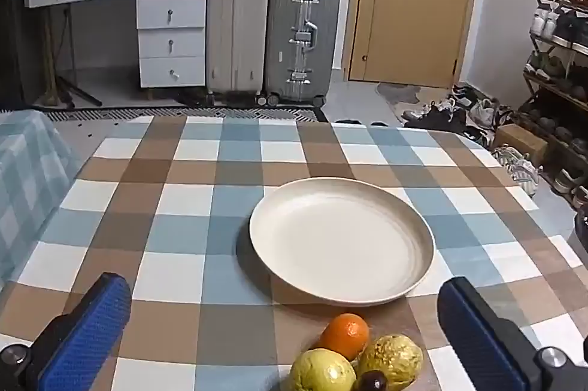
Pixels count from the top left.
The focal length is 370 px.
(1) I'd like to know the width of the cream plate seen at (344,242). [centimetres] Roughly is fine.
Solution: 20
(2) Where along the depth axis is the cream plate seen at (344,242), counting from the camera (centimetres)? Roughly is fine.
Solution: 40
